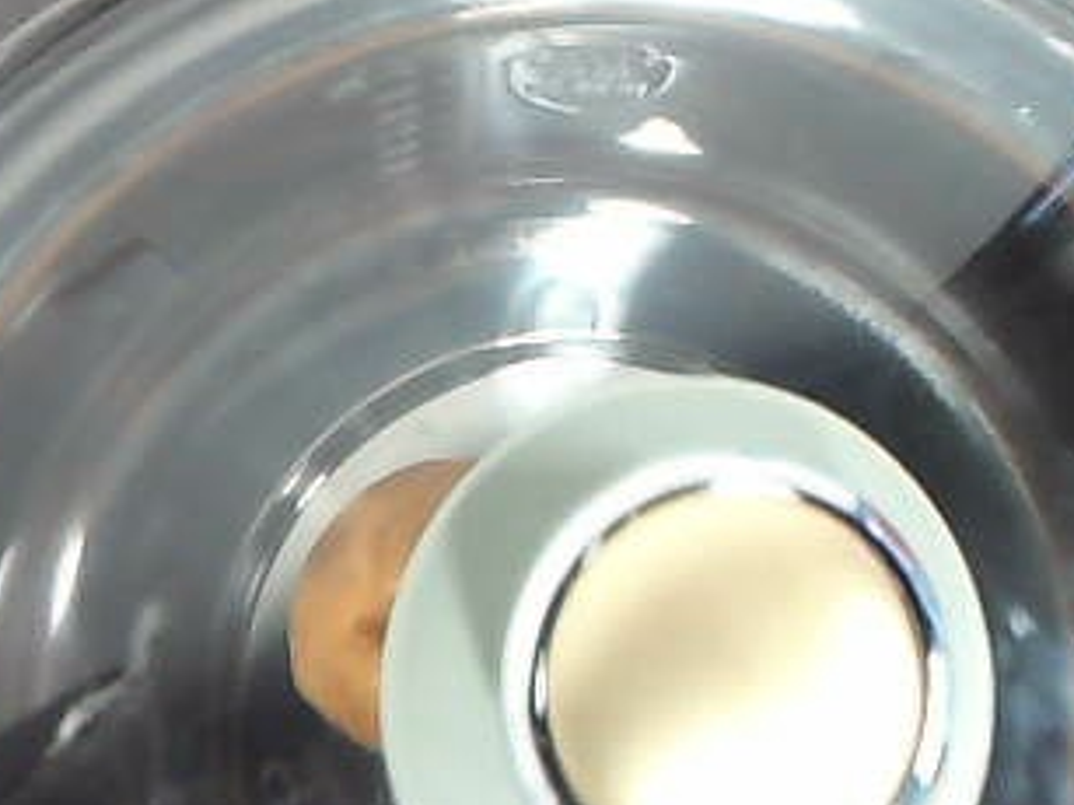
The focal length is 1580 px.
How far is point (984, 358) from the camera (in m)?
0.312
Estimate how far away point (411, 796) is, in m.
0.178
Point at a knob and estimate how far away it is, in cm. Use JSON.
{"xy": [690, 694], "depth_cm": 15.8}
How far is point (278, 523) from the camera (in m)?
0.284
